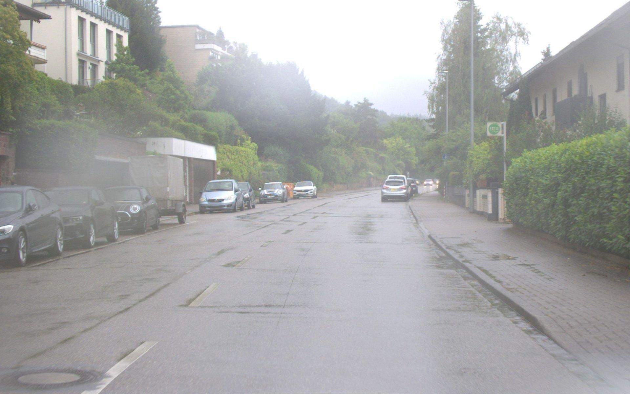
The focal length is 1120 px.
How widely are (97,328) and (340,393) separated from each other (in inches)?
164

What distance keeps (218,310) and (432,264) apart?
23.5ft

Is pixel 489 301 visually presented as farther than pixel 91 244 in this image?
No

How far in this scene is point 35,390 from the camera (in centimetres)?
814

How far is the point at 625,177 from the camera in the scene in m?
17.6

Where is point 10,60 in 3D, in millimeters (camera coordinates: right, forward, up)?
(-9711, 36127, 4232)

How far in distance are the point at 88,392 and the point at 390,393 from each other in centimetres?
217

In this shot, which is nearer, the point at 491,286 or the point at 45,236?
the point at 491,286

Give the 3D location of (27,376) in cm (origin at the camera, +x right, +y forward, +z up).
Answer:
(-218, 862, -140)

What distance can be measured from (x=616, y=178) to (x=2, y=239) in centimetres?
1061

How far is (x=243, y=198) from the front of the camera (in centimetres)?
5290

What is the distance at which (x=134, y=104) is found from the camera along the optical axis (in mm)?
59779

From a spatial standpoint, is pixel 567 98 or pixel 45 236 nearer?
pixel 45 236

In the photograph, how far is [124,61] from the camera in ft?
255

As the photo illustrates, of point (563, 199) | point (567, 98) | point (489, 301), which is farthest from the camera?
point (567, 98)

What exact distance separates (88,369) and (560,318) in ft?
16.7

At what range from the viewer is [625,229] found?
17.5m

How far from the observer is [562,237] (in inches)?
955

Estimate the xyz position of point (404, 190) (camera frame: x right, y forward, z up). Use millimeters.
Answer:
(6211, 76075, 193)

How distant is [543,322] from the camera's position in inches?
467

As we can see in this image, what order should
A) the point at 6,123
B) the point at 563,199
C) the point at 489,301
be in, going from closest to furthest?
the point at 489,301, the point at 563,199, the point at 6,123

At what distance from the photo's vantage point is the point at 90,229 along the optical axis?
1008 inches

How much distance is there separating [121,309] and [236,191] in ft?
132
